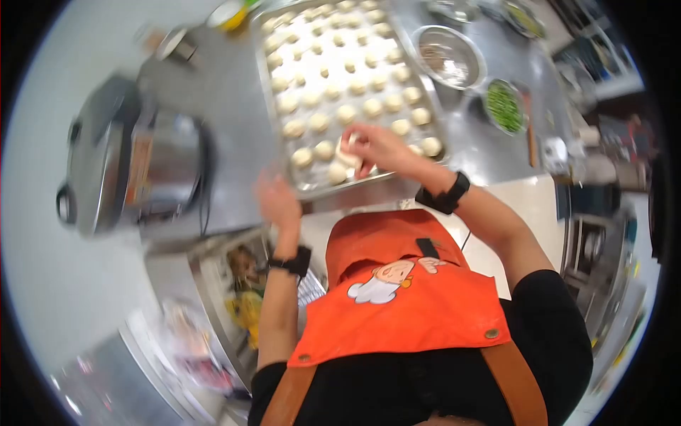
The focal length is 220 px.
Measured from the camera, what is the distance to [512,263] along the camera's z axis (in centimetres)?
21.5

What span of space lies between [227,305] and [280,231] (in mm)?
799

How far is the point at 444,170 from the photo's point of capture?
0.285 meters

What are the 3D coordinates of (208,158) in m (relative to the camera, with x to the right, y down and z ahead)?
(-0.352, -0.144, 0.534)

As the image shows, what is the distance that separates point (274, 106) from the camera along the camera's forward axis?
464 millimetres

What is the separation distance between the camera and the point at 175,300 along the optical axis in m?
0.528

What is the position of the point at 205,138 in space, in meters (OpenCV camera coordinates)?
(-0.353, -0.196, 0.508)

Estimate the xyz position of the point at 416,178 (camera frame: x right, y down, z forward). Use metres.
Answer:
(0.122, -0.045, 0.302)

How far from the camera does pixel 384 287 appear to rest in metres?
0.289

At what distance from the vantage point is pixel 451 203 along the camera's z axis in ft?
0.969

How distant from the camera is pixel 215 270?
0.964 metres

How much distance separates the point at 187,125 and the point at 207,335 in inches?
25.01

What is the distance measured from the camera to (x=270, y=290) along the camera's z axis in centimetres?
36.4

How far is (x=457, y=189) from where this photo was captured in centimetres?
27.8
